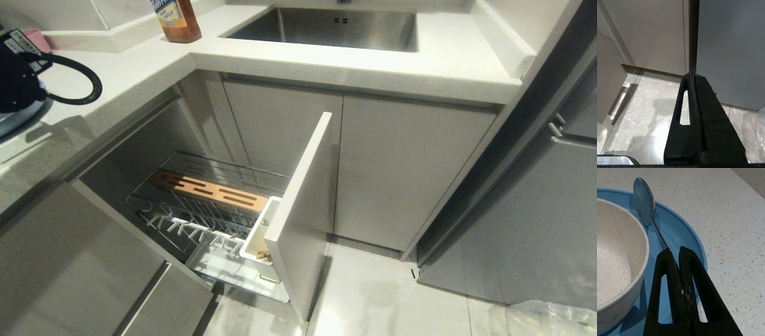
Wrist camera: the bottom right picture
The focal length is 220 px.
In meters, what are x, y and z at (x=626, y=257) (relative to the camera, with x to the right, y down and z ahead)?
(-0.052, 0.005, 0.206)

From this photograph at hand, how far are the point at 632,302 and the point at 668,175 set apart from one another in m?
0.278

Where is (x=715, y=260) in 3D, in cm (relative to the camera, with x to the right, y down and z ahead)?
(3.8, 1.0, 25.2)

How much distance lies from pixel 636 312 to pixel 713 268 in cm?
10.2

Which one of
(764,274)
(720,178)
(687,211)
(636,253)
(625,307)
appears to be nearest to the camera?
(625,307)

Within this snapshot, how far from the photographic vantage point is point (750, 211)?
346mm

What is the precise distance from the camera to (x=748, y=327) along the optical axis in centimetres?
19.8

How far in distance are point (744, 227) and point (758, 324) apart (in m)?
0.147

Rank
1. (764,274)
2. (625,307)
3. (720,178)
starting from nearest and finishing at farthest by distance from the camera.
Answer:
1. (625,307)
2. (764,274)
3. (720,178)

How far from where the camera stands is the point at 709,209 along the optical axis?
329 millimetres

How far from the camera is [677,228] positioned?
24.0 cm

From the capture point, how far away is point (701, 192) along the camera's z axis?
0.358 m

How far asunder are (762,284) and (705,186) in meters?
0.203

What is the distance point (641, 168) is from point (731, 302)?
27.8 centimetres

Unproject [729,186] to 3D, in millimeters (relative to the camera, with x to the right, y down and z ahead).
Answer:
(81, -111, 391)

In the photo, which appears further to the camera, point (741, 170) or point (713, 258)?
point (741, 170)

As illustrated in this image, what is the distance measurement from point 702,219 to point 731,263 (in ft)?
0.266

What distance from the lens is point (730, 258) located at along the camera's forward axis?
0.260 meters

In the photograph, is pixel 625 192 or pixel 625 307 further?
pixel 625 192

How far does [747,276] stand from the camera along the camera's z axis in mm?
244

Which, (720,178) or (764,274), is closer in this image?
(764,274)

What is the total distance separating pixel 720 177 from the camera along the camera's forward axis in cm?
41.2

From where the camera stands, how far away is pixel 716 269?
0.242 meters
